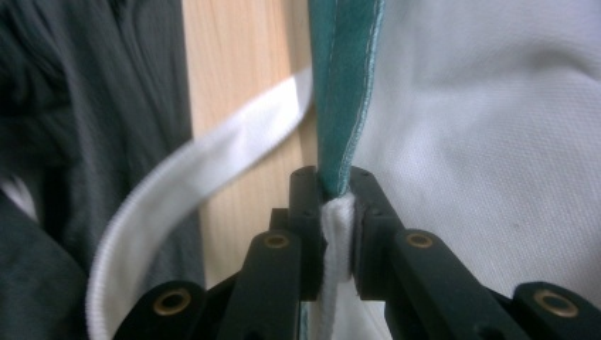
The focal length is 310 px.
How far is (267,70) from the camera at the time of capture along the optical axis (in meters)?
0.145

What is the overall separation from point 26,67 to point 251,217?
206mm

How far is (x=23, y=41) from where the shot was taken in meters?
0.214

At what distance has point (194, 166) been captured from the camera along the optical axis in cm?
12.0

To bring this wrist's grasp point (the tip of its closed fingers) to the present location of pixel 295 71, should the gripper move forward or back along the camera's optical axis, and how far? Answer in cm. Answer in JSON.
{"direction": "forward", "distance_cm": 3.1}

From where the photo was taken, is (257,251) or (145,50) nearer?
(257,251)

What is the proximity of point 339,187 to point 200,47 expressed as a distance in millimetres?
107

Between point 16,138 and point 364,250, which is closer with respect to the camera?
point 364,250

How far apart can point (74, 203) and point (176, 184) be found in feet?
0.394

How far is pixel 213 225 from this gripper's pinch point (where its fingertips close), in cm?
5.4

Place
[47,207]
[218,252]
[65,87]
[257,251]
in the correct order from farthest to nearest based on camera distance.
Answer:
[65,87] → [47,207] → [218,252] → [257,251]

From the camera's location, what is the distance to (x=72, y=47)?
212mm

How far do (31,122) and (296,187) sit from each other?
0.219 meters

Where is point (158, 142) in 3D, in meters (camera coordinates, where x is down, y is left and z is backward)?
(-0.022, 0.111, -0.240)

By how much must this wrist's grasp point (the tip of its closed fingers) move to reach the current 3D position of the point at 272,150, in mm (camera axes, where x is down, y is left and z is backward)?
(-14, 20, -11)

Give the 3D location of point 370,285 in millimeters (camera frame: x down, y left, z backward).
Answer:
(29, -18, -78)

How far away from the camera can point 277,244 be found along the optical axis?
71mm

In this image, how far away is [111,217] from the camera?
0.651 feet

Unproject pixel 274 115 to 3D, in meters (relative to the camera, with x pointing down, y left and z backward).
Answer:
(-0.021, 0.010, -0.121)

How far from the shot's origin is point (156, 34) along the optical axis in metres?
0.233

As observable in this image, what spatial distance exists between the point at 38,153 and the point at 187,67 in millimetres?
133

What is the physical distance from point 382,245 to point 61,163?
226 mm

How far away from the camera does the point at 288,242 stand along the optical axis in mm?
69

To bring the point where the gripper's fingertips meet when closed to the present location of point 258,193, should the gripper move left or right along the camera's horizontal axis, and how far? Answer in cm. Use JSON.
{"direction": "left", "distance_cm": 2.7}

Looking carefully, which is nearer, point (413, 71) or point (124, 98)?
point (413, 71)

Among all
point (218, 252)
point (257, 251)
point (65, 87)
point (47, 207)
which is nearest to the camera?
point (257, 251)

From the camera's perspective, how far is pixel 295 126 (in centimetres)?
12.3
